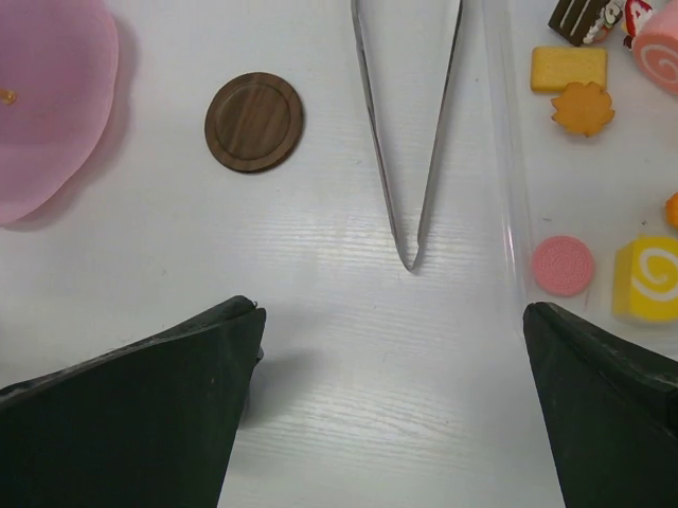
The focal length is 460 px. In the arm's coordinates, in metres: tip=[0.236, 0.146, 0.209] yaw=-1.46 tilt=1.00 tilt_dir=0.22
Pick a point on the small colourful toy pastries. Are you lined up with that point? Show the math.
Small colourful toy pastries: pixel (661, 277)
Going straight down, the gripper lands at: (438, 308)
Error right in the image ≈ 0.148 m
Error up in the image ≈ 0.020 m
Image right, in the arm's axes = (cos(yaw), sin(yaw)) = (cos(-1.46), sin(-1.46)) = (0.111, -0.994)
Image up, in the arm's axes = (-sin(yaw), cos(yaw)) = (0.994, 0.111)
Move = error right × image right + error up × image up = 0.148 × (0.111, -0.994) + 0.020 × (0.994, 0.111) = (0.036, -0.145) m
New position = tip + move = (0.236, 0.146) + (0.036, -0.145) = (0.272, 0.001) m
Distance to move = √(0.036² + (-0.145)²) = 0.149 m
Lined up (within 0.02 m)? 0.149 ≥ 0.02, so no
